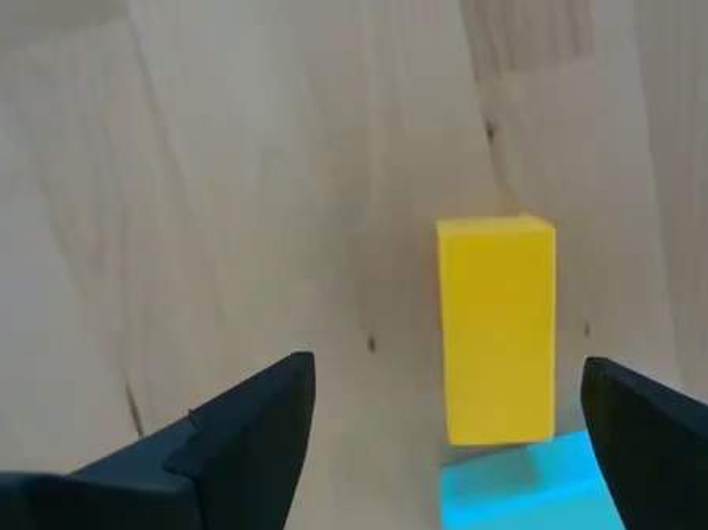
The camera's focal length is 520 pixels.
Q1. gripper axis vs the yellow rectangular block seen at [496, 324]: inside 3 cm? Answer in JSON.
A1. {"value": true}

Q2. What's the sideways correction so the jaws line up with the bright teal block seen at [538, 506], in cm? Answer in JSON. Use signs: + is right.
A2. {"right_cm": 3.4}

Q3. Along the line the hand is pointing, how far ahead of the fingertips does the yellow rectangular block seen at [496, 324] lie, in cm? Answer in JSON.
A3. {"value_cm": 3.2}

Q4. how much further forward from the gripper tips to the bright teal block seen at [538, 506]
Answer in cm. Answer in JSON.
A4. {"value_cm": 2.9}

